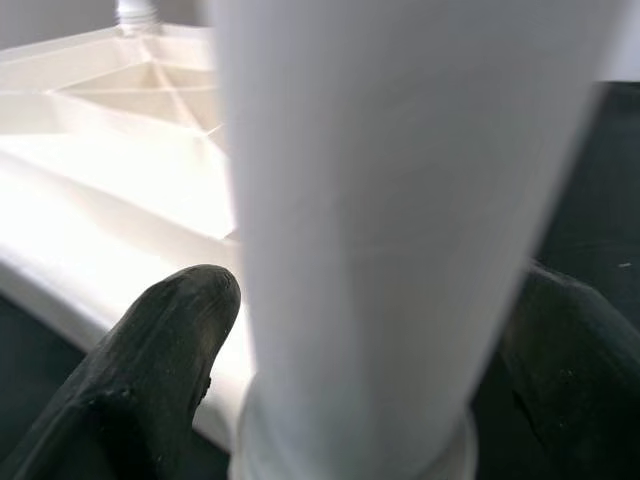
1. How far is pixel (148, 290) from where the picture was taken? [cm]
7.5 centimetres.
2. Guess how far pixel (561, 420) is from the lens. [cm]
7.0 centimetres.
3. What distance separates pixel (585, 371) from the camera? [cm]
6.7 centimetres.
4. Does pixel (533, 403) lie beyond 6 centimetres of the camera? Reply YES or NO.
YES.
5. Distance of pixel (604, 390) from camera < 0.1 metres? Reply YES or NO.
YES.
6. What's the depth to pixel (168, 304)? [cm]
6.9 centimetres.
